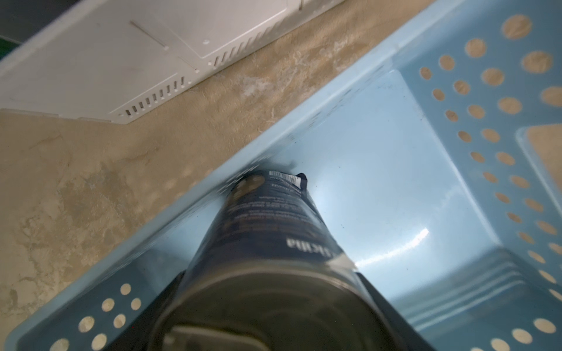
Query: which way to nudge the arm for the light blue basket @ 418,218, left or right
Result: Right.
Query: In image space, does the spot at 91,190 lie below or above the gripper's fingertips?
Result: Above.
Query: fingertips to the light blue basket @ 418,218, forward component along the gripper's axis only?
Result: 56 millimetres.
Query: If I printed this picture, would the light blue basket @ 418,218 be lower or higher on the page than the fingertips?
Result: Higher.
